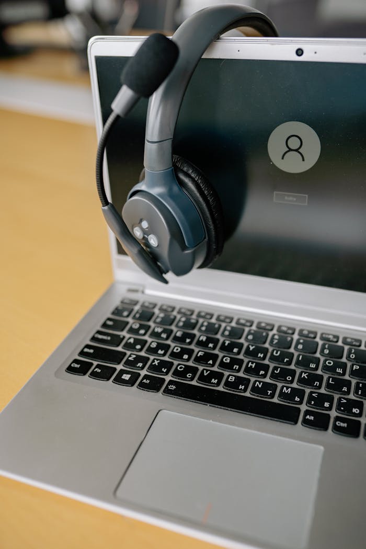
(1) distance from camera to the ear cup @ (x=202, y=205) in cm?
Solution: 54.2 centimetres.
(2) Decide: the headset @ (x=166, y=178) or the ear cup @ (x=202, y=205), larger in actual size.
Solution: The headset.
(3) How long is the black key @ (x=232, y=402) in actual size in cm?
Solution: 9.4 centimetres.
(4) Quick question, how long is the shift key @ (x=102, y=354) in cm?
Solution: 3.3 centimetres.
